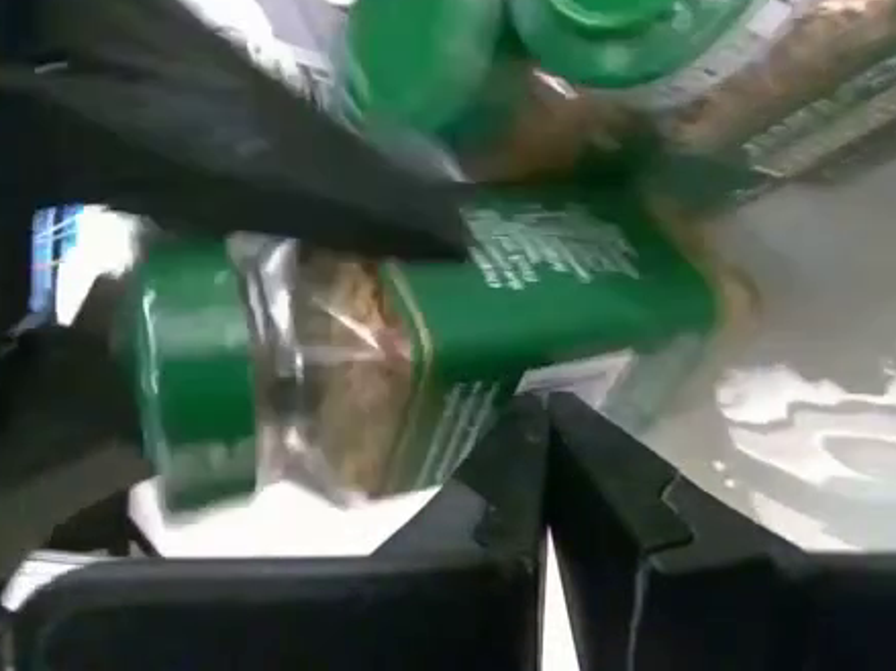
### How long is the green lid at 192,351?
about 4.0 cm

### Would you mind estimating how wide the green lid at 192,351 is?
about 1.6 cm

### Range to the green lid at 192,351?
about 8.9 cm

